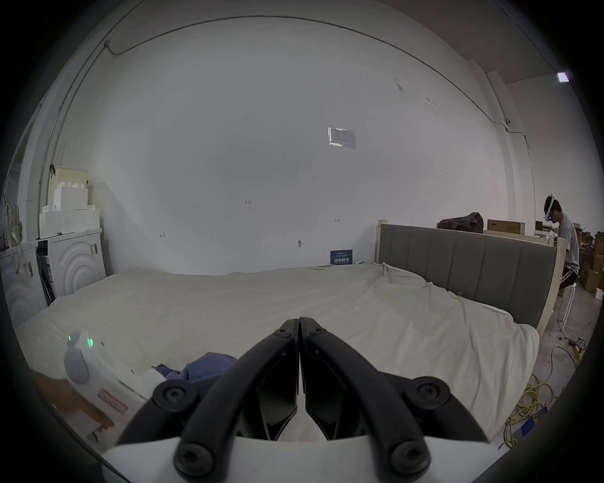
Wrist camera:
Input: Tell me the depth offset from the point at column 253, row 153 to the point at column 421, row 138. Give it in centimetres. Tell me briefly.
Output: Roughly 25.8cm farther from the camera.
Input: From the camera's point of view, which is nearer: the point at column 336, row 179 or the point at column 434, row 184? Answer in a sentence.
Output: The nearer one is the point at column 336, row 179.
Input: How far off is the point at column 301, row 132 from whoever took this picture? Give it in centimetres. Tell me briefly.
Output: 111.5cm, roughly.
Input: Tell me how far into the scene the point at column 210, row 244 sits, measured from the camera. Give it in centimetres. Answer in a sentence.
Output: It's about 109.2cm away.
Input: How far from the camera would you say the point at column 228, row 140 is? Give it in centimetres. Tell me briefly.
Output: Somewhere near 102.0cm.
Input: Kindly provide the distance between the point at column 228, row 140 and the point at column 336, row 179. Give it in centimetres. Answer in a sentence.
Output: It's about 80.4cm.
